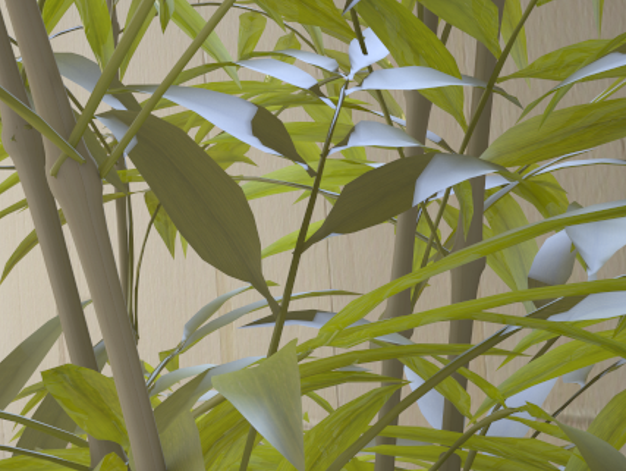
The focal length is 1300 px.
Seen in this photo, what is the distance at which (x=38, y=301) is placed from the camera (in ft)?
5.57

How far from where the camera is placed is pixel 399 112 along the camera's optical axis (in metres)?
0.77

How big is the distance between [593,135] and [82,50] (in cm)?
120

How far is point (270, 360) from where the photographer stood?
23cm

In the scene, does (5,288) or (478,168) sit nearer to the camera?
(478,168)

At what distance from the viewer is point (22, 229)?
5.65ft

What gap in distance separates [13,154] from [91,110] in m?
0.12

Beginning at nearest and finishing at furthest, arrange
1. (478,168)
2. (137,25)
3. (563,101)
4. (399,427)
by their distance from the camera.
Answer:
(137,25)
(478,168)
(399,427)
(563,101)

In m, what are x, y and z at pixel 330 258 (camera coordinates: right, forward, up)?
(0.02, 1.24, -0.02)

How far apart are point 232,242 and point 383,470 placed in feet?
0.67

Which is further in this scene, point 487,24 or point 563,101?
point 563,101

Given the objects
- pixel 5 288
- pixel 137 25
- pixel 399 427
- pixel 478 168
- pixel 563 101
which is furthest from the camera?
pixel 5 288

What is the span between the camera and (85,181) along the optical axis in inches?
10.1

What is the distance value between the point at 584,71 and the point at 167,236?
0.36m

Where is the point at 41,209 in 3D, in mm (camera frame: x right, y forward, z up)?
(-79, 371, 8)

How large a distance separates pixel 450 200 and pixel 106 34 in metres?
0.66

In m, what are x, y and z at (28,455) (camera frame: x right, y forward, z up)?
(-0.08, 0.37, -0.06)

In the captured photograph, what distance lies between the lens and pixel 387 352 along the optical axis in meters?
0.31

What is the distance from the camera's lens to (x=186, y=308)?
1.43m

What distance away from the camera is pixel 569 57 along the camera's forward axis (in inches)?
16.1

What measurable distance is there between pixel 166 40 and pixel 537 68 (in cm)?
105

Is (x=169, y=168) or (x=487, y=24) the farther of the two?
(x=487, y=24)

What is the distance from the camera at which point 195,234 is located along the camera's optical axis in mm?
301
